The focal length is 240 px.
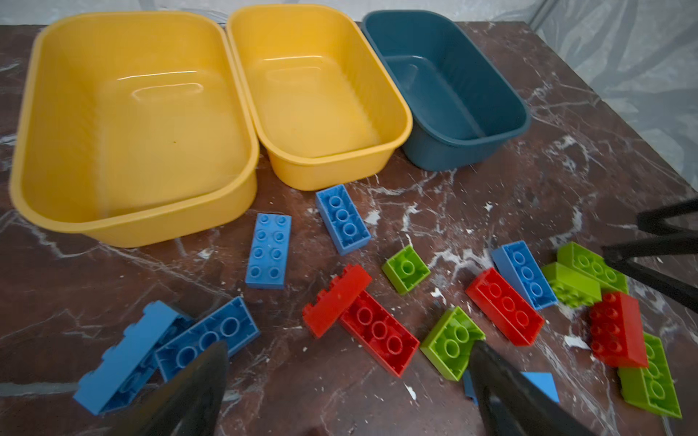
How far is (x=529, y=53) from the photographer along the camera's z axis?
522 millimetres

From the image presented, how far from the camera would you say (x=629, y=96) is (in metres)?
0.494

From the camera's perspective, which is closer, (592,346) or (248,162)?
(248,162)

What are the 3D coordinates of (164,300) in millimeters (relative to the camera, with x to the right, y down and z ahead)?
(-157, 67, 209)

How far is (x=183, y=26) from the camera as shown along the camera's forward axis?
0.929 ft

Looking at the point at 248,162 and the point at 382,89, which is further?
the point at 382,89

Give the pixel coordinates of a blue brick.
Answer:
[207,336]

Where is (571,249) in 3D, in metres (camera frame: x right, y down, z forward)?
(0.258, 0.035, 0.282)

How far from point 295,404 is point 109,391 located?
12.2 centimetres

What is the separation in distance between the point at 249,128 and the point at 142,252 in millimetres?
143

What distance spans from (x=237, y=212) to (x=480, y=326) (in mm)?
262

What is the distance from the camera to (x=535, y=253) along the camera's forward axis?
0.977 feet

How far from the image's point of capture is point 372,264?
256 mm

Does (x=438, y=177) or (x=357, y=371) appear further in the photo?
(x=438, y=177)

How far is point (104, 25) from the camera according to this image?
258 millimetres

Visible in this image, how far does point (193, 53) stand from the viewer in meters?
0.305

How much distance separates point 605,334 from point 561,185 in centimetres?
19.3

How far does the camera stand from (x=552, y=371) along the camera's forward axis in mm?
238
